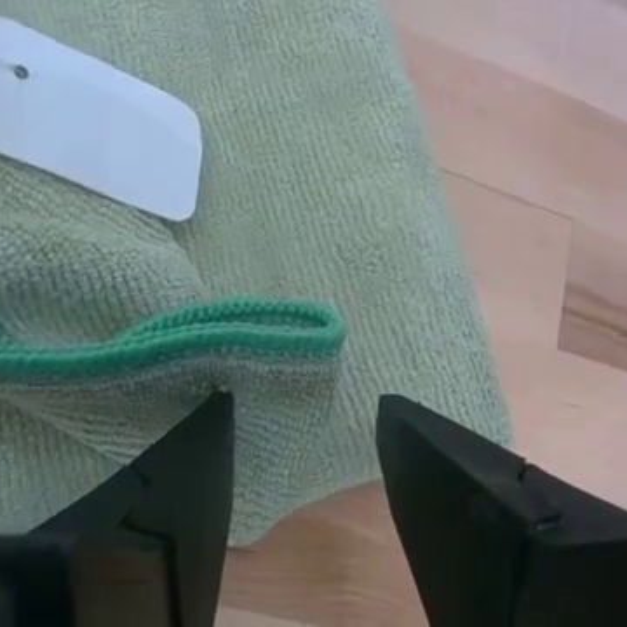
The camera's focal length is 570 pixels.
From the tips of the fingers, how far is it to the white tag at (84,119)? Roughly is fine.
8 centimetres.

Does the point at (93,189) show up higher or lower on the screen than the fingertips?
Higher.

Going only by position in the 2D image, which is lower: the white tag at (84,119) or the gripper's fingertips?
The gripper's fingertips.

